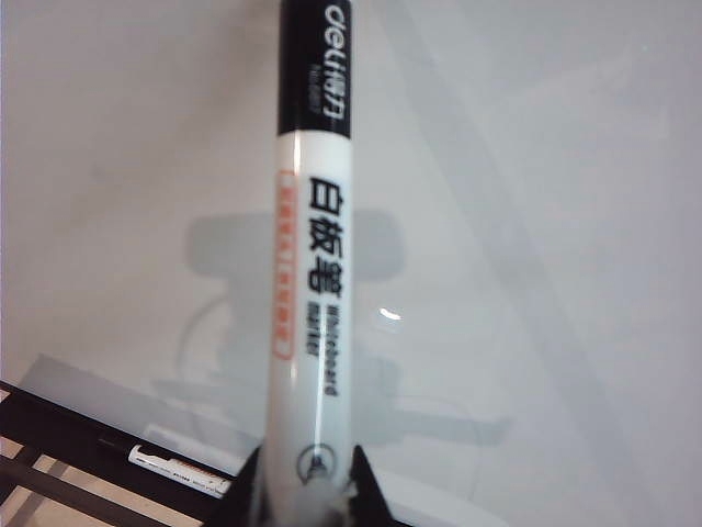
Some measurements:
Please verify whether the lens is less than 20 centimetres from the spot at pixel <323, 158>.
Yep.

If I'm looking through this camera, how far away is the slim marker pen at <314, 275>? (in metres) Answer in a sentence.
The range from the camera to the slim marker pen at <314, 275> is 0.092 metres.

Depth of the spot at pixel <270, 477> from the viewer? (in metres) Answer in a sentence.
The camera is separated from the spot at pixel <270, 477> by 0.087 metres.

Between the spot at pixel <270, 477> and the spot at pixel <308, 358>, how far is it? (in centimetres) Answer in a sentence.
The actual distance between the spot at pixel <308, 358> and the spot at pixel <270, 477> is close to 2.1 centimetres.

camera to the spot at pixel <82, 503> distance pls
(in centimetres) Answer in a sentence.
Relative to the camera, the spot at pixel <82, 503> sits at a depth of 39.5 centimetres.

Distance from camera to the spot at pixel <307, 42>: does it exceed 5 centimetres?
Yep.

